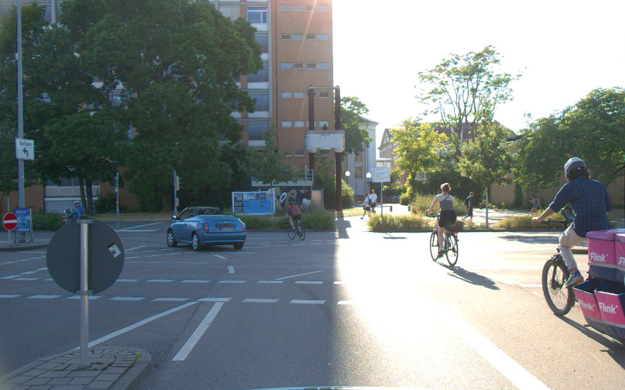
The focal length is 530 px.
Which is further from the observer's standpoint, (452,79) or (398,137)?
(398,137)

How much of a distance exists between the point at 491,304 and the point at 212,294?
13.5 ft

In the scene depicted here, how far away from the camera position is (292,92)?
225ft

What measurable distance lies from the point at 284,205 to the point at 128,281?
103 feet

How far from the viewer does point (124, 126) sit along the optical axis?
131ft

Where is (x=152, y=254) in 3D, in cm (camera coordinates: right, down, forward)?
(-494, 178, 1575)

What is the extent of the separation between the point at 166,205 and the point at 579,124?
32.6 metres

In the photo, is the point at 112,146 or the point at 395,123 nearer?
the point at 112,146

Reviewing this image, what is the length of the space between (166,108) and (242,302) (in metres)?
39.5

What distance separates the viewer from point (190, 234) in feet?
57.0

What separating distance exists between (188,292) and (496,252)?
940cm

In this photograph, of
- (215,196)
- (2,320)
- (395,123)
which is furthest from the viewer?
(395,123)

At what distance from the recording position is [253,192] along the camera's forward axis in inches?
1586

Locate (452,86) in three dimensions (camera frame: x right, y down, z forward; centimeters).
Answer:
(1506, -1123, 5865)

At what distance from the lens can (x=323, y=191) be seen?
4352 cm

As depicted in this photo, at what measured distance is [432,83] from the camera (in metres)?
58.5

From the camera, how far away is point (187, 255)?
50.1ft

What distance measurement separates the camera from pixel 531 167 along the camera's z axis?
116ft

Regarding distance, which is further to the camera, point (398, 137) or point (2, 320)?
point (398, 137)

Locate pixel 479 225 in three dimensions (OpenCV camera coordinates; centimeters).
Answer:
(889, 175, 2887)

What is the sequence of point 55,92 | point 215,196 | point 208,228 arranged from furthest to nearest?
point 215,196
point 55,92
point 208,228

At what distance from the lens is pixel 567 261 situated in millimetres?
6321

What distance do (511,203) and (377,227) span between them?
2174cm
